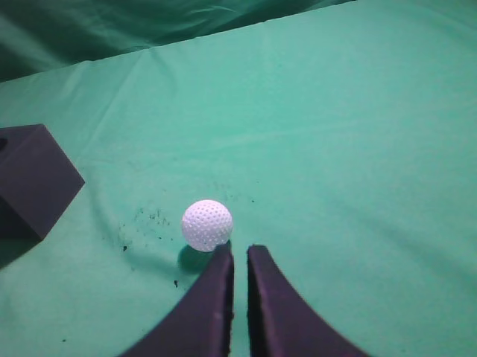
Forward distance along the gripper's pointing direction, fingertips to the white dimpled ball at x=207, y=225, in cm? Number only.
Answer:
12.4
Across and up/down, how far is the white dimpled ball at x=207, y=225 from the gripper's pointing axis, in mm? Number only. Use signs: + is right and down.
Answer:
-19, 76
